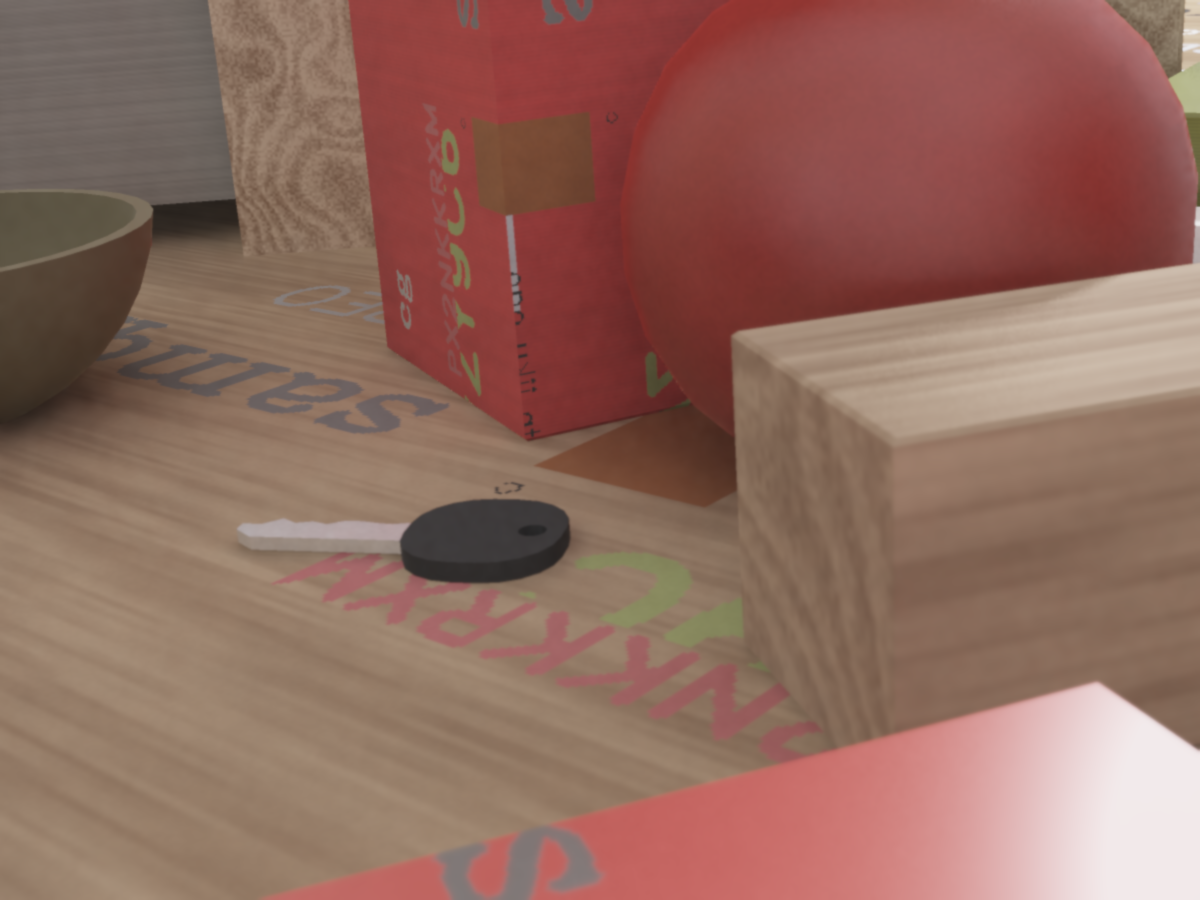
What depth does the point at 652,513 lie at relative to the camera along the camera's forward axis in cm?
24.1

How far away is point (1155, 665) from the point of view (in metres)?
0.17

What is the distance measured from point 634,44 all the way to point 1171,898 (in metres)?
0.18

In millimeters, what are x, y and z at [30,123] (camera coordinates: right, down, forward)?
(-144, -82, 423)

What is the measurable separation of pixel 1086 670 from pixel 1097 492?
0.73 inches

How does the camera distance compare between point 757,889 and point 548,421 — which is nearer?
point 757,889

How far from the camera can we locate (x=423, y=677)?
19.7 centimetres

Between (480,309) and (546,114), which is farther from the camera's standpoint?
(480,309)

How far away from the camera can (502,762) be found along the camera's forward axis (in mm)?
177

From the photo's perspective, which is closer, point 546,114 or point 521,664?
point 521,664

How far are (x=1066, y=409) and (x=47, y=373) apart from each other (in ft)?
0.64

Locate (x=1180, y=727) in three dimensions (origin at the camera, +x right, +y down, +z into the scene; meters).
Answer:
(0.059, 0.028, 0.169)

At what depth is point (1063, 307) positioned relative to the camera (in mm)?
186

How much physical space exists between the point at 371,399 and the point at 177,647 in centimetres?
9.8

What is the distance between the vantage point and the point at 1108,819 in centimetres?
11.2

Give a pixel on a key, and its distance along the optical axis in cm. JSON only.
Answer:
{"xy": [439, 539], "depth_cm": 22.9}

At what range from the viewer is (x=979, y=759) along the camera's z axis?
0.396 ft

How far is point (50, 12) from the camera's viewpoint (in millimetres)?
415
